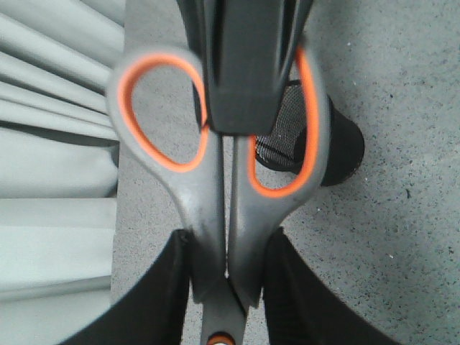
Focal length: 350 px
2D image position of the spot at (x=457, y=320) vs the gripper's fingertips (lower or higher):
Lower.
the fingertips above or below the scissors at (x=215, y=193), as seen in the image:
Below.
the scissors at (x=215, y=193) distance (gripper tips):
2.5 centimetres.
